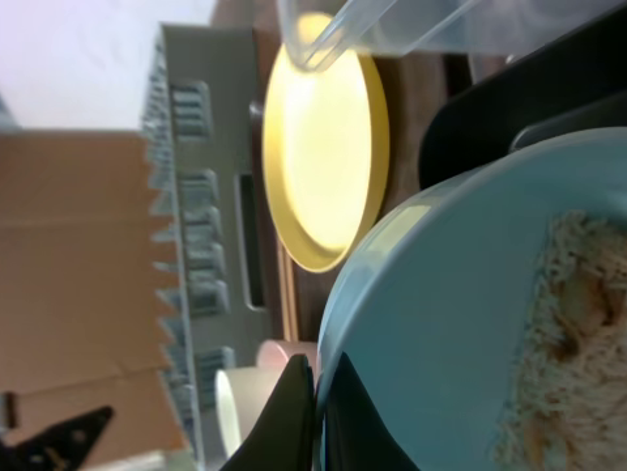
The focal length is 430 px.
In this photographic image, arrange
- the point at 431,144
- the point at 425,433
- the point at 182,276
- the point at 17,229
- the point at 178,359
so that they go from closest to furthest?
the point at 425,433
the point at 431,144
the point at 182,276
the point at 178,359
the point at 17,229

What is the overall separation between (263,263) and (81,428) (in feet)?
0.857

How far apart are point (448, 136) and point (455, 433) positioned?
0.368 feet

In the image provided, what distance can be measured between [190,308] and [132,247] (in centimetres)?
62.6

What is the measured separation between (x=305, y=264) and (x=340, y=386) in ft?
0.867

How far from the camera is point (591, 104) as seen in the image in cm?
15.3

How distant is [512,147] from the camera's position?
7.40 inches

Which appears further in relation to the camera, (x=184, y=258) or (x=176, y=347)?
(x=176, y=347)

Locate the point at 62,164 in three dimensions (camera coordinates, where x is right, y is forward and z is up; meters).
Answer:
(-0.568, 0.946, 0.161)

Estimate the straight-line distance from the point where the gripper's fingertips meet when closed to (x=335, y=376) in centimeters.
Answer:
1.5

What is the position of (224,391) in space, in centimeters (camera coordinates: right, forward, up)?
(-7.2, 34.1, -12.6)

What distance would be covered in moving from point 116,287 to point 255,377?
0.758 metres

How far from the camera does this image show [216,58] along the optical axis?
459 mm

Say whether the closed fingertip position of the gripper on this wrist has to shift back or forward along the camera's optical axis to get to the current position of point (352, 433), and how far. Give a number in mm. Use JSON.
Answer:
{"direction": "back", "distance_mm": 32}

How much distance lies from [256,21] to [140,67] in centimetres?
40.1

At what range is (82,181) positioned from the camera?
95.8 cm

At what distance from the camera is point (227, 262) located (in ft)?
1.490

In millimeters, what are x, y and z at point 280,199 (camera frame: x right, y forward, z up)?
(-31, 393, 33)

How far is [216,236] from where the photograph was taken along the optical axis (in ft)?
1.481

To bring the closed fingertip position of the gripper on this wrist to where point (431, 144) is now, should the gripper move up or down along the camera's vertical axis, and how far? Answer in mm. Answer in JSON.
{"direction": "up", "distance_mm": 72}

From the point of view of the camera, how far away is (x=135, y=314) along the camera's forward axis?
0.985 meters

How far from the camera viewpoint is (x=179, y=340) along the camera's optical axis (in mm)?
756

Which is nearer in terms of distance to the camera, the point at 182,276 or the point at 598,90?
the point at 598,90

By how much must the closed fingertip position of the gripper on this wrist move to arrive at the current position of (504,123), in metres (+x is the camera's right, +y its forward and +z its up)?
(0.080, 0.079, 0.080)

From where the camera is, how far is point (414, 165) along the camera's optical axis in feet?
0.793

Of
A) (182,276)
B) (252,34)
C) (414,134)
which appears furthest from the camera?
(252,34)
